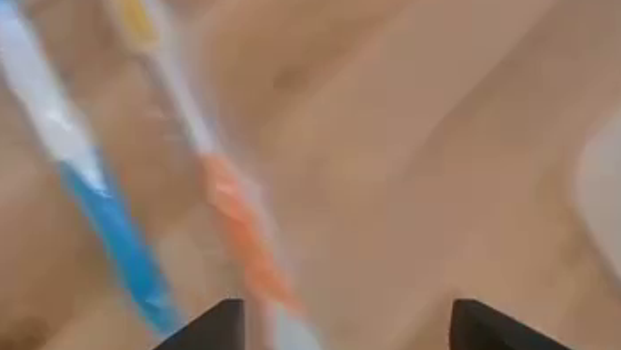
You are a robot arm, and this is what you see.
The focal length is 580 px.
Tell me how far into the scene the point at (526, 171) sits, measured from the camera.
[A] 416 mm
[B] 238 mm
[B] 238 mm

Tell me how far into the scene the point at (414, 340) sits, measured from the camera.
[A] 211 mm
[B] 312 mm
[A] 211 mm

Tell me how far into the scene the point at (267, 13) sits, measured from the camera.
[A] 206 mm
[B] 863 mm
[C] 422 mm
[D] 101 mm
[A] 206 mm

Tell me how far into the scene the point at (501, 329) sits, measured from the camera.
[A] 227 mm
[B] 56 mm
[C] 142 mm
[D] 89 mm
[D] 89 mm

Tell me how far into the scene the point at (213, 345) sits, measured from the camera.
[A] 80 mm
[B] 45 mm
[A] 80 mm

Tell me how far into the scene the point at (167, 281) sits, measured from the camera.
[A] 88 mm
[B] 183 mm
[B] 183 mm

